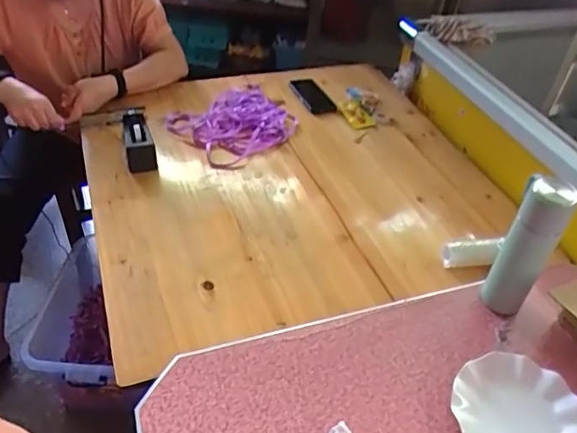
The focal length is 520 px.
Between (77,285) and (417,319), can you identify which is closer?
(417,319)

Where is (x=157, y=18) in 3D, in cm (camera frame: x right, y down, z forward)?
(-30.8, -46.7, 121.7)

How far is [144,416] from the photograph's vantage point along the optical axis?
2.249ft

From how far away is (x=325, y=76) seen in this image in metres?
1.349

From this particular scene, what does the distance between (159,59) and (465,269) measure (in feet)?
2.836

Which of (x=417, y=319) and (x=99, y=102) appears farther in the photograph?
(x=99, y=102)

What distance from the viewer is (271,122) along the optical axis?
118.4 cm

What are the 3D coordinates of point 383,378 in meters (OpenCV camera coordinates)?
(0.138, 0.234, 0.749)

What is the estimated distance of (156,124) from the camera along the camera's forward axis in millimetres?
1170

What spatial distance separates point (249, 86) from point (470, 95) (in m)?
0.527

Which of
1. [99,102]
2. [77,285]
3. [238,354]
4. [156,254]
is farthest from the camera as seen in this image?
[77,285]

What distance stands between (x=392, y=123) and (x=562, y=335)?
0.612 meters

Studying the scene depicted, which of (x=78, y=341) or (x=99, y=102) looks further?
(x=78, y=341)

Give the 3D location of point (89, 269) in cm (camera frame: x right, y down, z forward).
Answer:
(-61.4, 16.2, 159.4)

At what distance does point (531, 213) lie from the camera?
71.6 centimetres

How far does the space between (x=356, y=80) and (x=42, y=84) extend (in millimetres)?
926

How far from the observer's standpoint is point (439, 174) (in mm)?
1121

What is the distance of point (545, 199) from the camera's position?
0.697 meters

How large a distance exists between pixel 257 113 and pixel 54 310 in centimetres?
90.3

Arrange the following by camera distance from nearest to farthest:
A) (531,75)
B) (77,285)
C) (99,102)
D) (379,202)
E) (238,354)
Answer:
(238,354) < (379,202) < (99,102) < (77,285) < (531,75)

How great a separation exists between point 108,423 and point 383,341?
0.896 metres

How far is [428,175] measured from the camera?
3.653 feet

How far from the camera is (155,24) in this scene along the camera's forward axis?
122.9 cm
